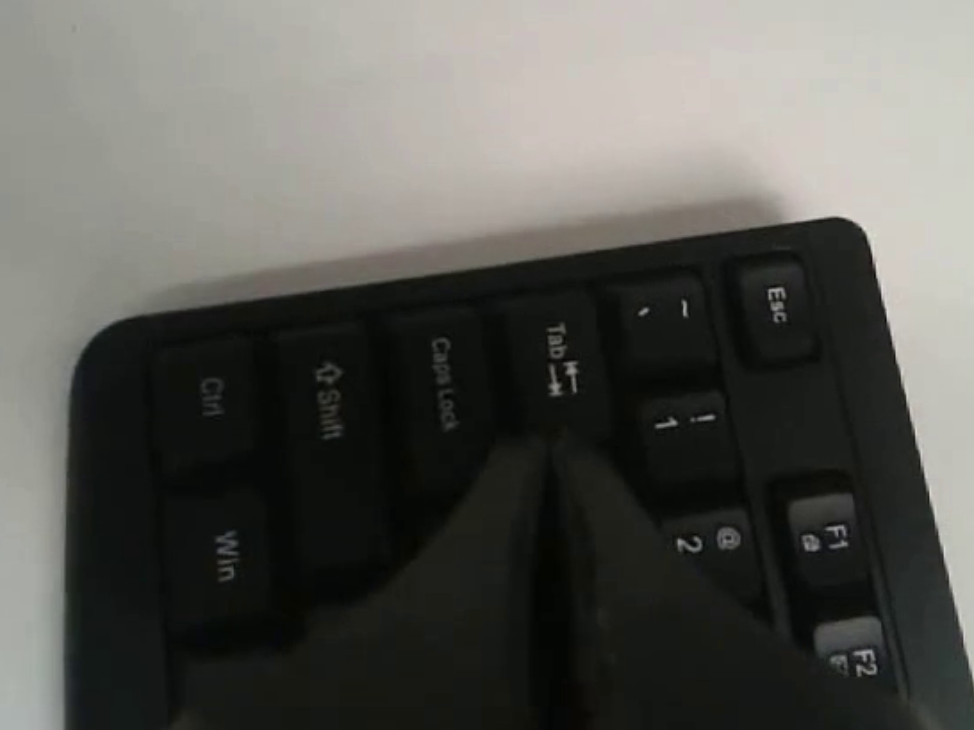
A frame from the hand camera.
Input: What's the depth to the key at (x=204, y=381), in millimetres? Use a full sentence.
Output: Seen from the camera, the key at (x=204, y=381) lies at a depth of 144 millimetres.
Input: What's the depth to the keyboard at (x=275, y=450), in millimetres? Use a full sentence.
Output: Seen from the camera, the keyboard at (x=275, y=450) lies at a depth of 142 millimetres.
